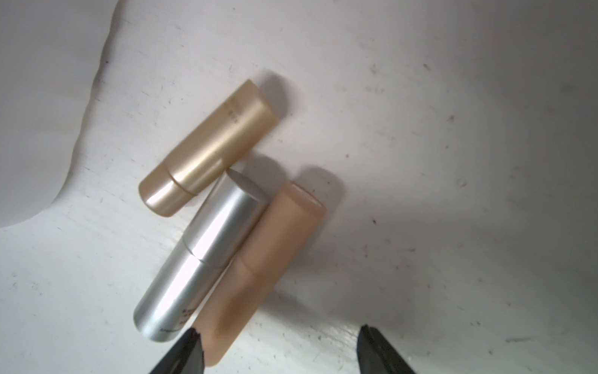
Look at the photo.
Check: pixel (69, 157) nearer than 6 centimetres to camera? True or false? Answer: false
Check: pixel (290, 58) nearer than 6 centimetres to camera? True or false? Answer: false
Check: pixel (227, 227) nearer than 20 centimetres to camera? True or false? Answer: true
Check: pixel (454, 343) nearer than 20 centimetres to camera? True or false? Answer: true
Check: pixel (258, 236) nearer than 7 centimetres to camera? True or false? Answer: false
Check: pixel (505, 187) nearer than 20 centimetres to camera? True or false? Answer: true
